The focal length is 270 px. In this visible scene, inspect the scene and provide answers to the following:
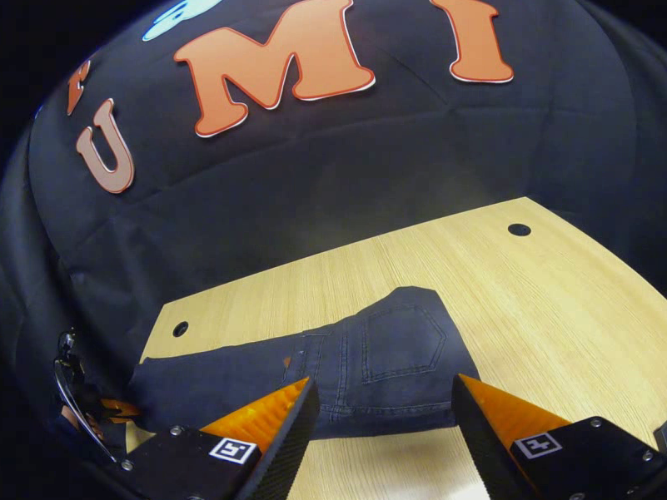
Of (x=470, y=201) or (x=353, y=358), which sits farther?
(x=470, y=201)

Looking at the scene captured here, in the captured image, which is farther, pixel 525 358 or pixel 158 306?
pixel 158 306

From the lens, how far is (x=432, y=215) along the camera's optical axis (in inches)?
23.78

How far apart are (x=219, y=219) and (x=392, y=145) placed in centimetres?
41.1

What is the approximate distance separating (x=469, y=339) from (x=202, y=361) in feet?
1.603

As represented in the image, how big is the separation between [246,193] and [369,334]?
0.403m

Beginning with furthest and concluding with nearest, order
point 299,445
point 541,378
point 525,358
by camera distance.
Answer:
point 525,358
point 541,378
point 299,445

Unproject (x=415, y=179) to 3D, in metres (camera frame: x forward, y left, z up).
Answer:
(0.538, -0.171, 0.176)

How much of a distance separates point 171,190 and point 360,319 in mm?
503

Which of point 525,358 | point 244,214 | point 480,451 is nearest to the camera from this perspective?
point 480,451

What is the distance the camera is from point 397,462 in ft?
0.690

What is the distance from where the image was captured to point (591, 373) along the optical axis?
0.184 m

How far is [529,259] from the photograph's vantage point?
1.318 feet

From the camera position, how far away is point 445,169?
0.522 metres

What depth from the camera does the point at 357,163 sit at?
50.7cm

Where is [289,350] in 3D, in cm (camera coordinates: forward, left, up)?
(40.2, 7.7, -18.2)

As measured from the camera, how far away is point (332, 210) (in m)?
0.579

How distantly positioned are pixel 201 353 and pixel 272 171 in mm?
442

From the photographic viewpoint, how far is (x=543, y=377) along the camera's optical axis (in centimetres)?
22.3

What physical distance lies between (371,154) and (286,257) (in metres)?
0.342

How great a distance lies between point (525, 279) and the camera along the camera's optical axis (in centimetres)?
36.8

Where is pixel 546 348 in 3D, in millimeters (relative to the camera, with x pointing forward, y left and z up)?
(254, -286, -149)

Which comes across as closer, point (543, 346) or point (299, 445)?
point (299, 445)
